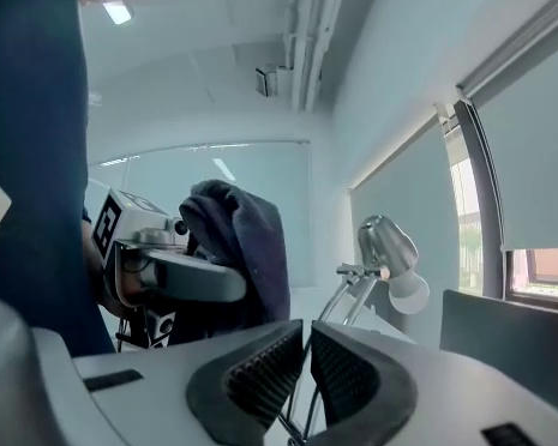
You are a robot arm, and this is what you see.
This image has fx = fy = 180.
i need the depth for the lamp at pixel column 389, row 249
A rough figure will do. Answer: 148 millimetres
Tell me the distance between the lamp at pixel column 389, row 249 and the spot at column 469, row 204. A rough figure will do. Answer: 728 millimetres
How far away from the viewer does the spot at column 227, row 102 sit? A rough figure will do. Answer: 2038 millimetres
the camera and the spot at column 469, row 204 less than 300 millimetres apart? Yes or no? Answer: no
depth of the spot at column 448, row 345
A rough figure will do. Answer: 322 millimetres
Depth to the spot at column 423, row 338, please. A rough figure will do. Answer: 585 millimetres
